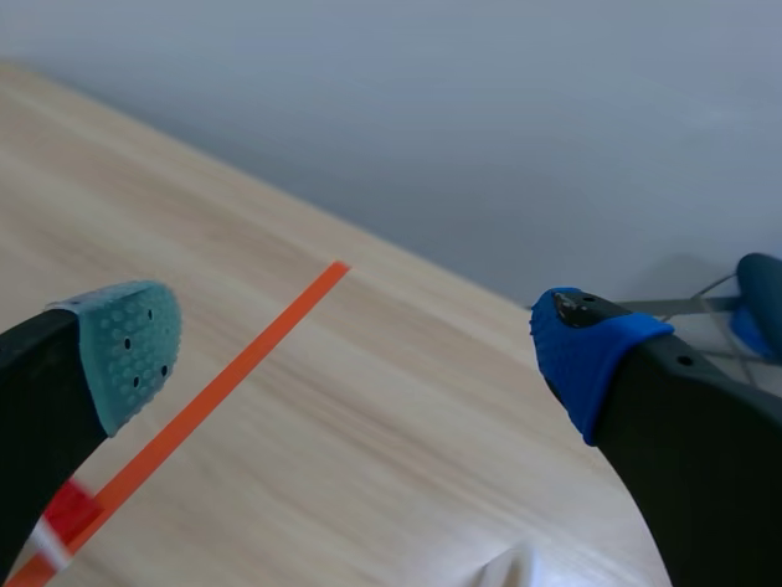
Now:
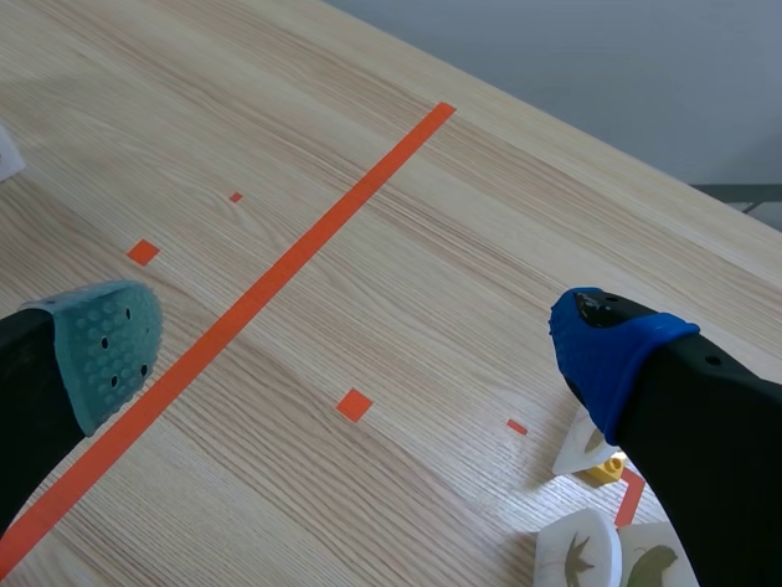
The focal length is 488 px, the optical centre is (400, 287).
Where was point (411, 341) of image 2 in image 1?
[287, 538]
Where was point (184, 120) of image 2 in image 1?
[59, 290]
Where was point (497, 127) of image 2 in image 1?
[391, 284]
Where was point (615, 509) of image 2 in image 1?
out of view
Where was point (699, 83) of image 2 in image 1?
[597, 216]
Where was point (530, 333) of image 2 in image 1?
[421, 515]
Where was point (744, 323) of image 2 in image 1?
hidden
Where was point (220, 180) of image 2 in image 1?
hidden
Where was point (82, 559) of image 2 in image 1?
out of view
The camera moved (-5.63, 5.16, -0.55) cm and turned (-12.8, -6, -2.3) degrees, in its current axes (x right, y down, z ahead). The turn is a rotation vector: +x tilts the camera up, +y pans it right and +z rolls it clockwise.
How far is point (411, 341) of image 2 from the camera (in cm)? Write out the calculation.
In image 1: (287, 538)
Lens distortion: small
Corrected for the turn = (287, 538) rotated by (12.8, 6, 2.3) degrees = (340, 406)
Disparity in x = 340 - 411 = -71 px
Pixels from centre = 340 - 400 = -60 px
Depth = (focal length × move right - pixels from centre × move ahead) / disparity = (488 × (-5.63) - (-60) × (-0.55)) / (-71) = (-2747.44 - 33) / (-71) = -2780.44 / (-71) = 39.2 cm
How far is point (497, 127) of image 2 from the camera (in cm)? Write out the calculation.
In image 1: (391, 284)
Lens distortion: small
Corrected for the turn = (391, 284) rotated by (12.8, 6, 2.3) degrees = (445, 173)
Disparity in x = 445 - 497 = -52 px
Pixels from centre = 445 - 400 = 45 px
Depth = (focal length × move right - pixels from centre × move ahead) / disparity = (488 × (-5.63) - 45 × (-0.55)) / (-52) = (-2747.44 - (-24.75)) / (-52) = -2722.69 / (-52) = 52.4 cm
